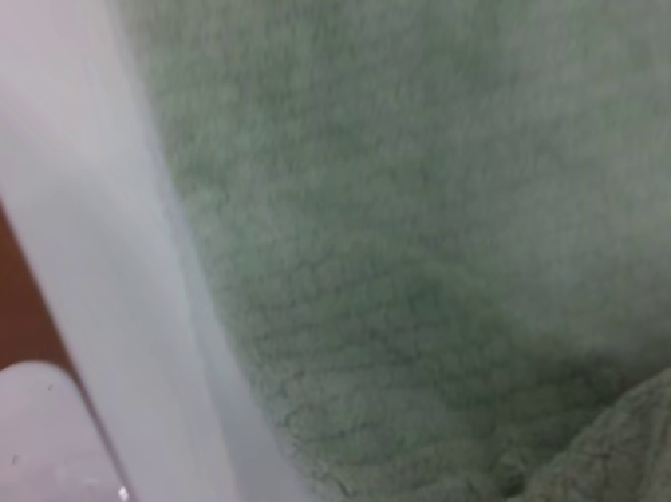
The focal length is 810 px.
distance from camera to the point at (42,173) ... 10.1 in
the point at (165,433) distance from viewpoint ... 9.4 in
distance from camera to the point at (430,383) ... 9.3 in
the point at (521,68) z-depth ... 10.1 in
